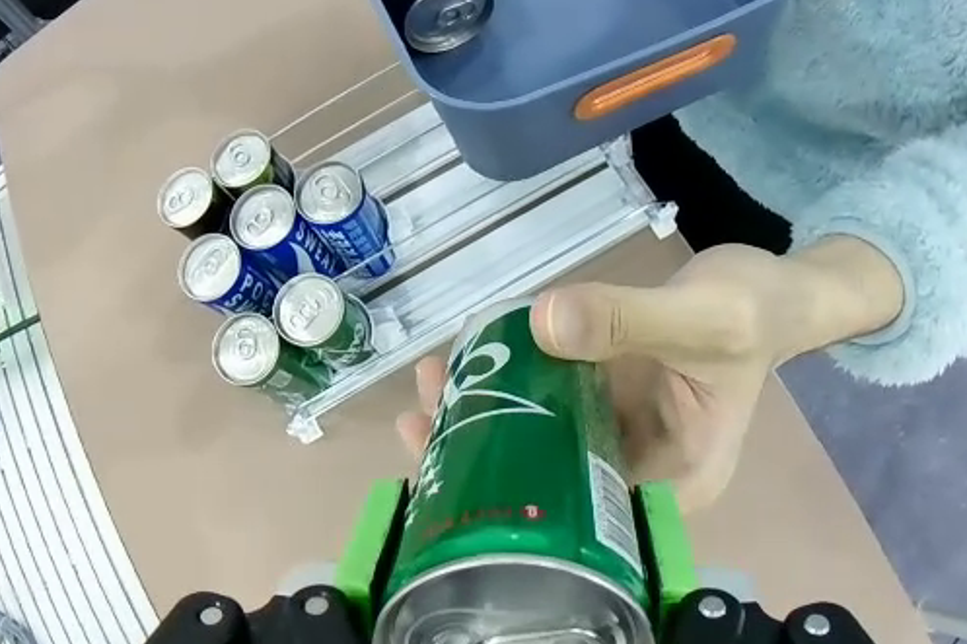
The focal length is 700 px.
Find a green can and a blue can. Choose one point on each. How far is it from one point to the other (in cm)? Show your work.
Green can: at (320, 318), depth ≈ 46.9 cm
Blue can: at (345, 214), depth ≈ 48.7 cm
Offset across the image ≈ 7.5 cm
Depth offset = 48.7 - 46.9 = 1.8 cm
Total distance = sqrt(offset across the image^2 + depth offset^2) = sqrt(7.5^2 + 1.8^2) = 7.7 cm
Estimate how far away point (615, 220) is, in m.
0.613
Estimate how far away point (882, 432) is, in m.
1.454
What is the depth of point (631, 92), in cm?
30.5
